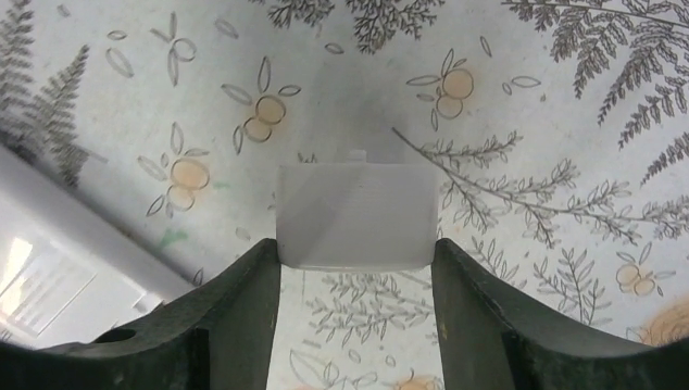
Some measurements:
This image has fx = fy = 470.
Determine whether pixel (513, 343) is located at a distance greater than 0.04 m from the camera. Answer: Yes.
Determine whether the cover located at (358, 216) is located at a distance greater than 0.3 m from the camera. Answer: No.
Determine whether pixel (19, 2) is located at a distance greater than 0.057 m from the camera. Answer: Yes.
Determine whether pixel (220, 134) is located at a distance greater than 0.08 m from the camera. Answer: Yes.
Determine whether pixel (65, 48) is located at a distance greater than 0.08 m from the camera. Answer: Yes.
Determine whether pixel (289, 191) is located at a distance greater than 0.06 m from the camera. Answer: Yes.
